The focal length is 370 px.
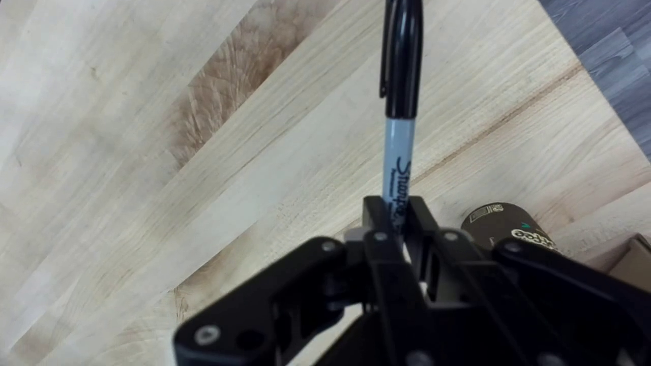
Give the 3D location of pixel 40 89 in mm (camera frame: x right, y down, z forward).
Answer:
(-262, -86, 341)

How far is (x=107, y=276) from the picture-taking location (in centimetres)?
44.3

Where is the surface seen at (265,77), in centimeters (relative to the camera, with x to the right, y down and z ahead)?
(-5.0, -8.6, 29.9)

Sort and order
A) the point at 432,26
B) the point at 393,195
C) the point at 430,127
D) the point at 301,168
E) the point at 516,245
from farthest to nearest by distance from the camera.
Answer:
the point at 301,168 > the point at 430,127 > the point at 432,26 > the point at 393,195 > the point at 516,245

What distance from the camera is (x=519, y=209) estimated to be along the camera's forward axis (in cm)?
30.7

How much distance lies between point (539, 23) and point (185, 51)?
26.1 cm

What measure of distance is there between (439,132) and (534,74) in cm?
7.6

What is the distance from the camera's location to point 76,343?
0.52m

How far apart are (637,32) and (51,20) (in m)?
1.28

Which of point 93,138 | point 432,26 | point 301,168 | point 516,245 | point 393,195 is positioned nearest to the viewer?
point 516,245

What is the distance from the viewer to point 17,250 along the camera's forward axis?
1.473 ft

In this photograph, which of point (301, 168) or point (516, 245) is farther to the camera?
point (301, 168)

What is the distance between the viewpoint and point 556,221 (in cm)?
31.4

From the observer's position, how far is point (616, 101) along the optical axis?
1084mm

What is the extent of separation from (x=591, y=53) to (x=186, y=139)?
1.15 meters

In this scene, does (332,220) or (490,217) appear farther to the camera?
(332,220)

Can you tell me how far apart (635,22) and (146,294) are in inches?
50.59

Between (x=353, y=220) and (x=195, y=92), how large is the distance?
179 mm

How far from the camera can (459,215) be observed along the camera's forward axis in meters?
0.33

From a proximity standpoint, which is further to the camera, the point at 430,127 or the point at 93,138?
the point at 93,138

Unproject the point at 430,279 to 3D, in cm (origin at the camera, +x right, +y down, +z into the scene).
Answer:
(3.8, 3.6, 13.8)

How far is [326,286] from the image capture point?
0.12 metres

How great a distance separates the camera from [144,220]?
0.39 meters
